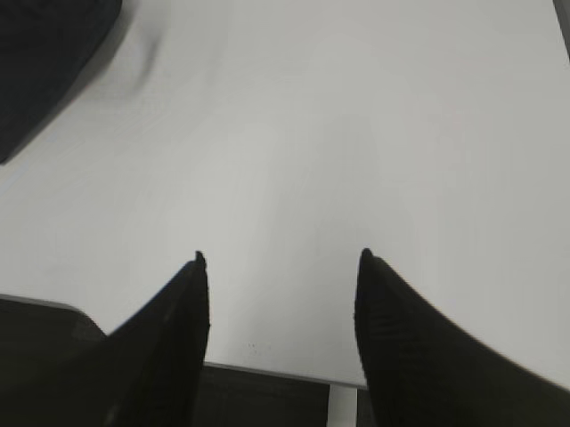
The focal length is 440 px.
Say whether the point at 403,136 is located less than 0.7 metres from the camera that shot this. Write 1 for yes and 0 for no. 1
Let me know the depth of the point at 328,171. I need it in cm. 41.1 centimetres
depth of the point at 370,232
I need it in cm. 38.1 centimetres
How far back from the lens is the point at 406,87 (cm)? 47.4 centimetres
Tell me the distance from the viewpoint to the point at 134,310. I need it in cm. 33.3 centimetres
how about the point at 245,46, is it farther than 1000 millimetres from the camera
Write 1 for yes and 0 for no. 0
